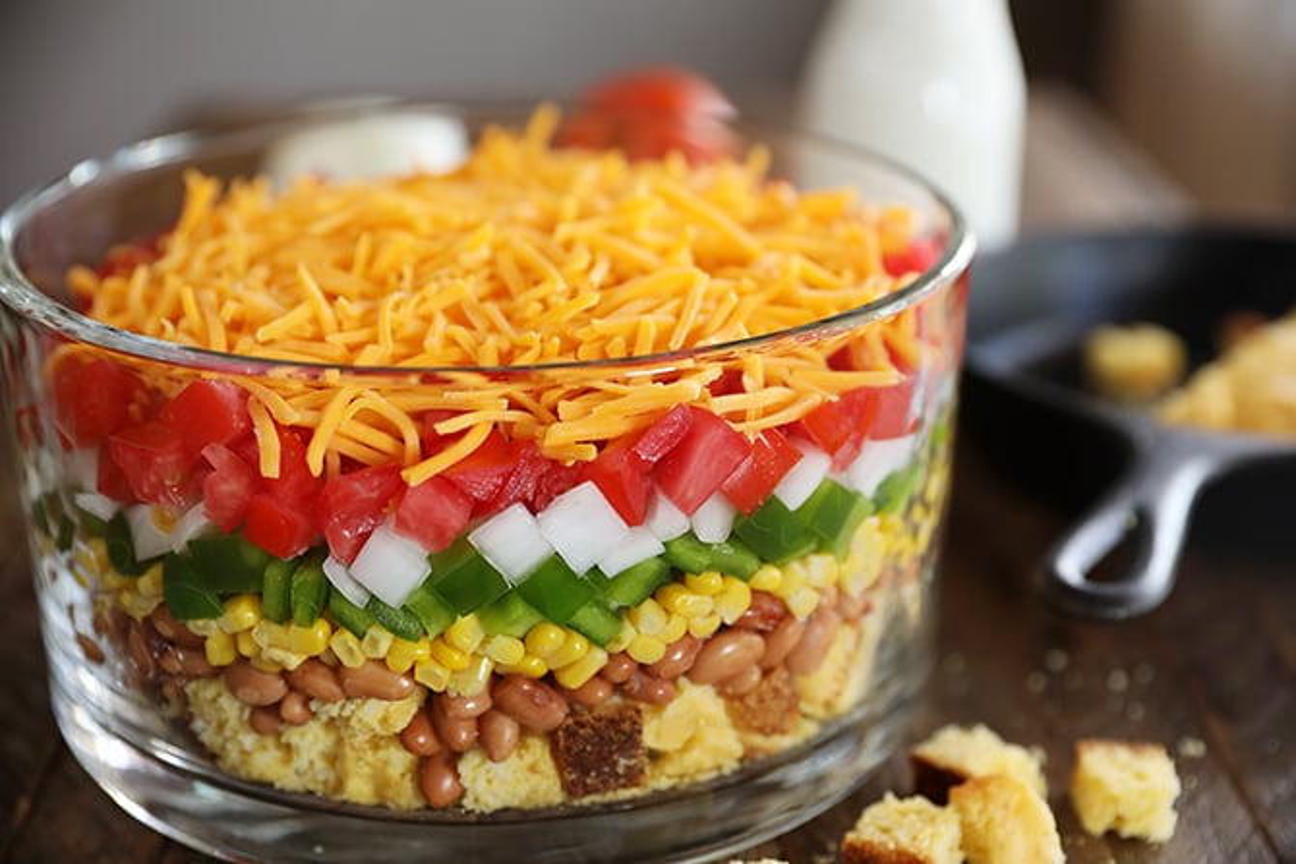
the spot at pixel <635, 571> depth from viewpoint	50.5 centimetres
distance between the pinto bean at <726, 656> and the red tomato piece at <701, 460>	4.4 centimetres
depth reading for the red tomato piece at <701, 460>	49.9 centimetres
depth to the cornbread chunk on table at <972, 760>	56.7 centimetres
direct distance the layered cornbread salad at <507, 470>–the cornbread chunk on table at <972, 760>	13.7 centimetres
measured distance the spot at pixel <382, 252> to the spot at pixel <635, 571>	9.9 centimetres
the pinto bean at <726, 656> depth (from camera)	51.9 centimetres
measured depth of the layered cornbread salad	49.3 centimetres
